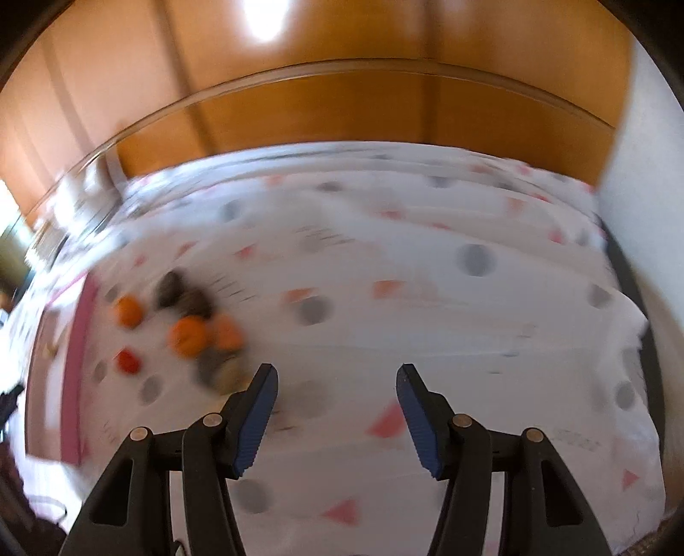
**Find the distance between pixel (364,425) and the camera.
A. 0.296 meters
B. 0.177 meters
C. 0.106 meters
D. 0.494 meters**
B. 0.177 meters

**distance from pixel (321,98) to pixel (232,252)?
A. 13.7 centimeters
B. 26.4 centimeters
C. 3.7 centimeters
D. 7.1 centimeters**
B. 26.4 centimeters

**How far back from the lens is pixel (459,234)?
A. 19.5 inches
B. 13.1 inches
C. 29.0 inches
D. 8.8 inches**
D. 8.8 inches

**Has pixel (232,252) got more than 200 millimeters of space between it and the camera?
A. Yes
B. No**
A. Yes

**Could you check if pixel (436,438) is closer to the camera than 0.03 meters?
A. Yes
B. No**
B. No

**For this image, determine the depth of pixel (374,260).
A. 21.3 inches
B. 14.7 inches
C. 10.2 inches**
C. 10.2 inches

